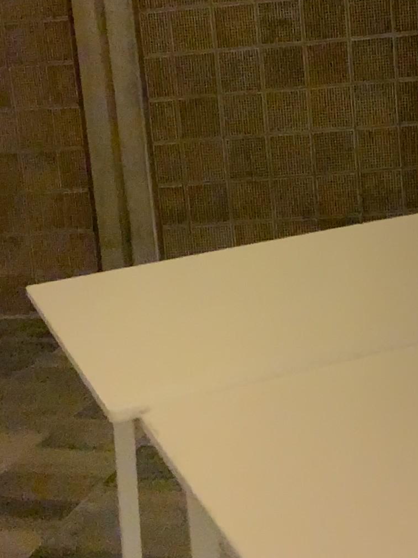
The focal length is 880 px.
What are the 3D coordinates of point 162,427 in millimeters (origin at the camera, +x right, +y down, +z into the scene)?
(-41, 133, 834)

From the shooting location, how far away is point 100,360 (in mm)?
1008

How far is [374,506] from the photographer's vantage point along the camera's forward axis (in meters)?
0.64

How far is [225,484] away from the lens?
2.27 feet

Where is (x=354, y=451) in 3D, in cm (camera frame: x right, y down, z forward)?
(12, 14, 72)

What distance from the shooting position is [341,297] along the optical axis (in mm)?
1144

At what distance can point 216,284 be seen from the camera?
4.23 feet

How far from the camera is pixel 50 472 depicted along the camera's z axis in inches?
138

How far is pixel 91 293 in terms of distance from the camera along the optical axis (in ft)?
4.33

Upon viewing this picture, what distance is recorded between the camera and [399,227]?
150cm

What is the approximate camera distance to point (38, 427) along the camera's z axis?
395cm
